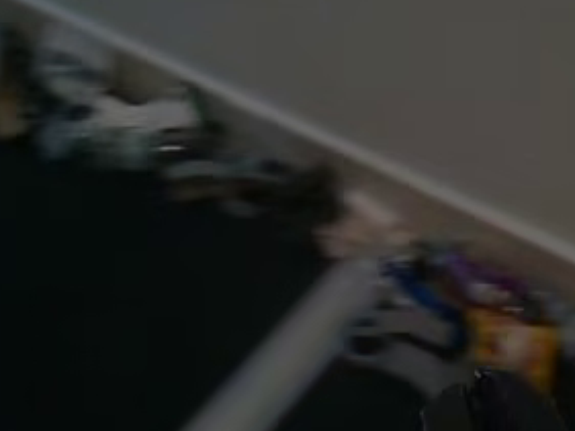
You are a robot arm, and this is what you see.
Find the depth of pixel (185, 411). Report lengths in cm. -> 55.6
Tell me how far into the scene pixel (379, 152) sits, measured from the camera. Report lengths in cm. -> 65.7
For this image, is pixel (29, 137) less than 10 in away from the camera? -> No
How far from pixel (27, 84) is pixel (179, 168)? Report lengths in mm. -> 182
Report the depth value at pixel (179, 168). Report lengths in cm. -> 69.6
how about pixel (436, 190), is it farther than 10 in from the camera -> Yes
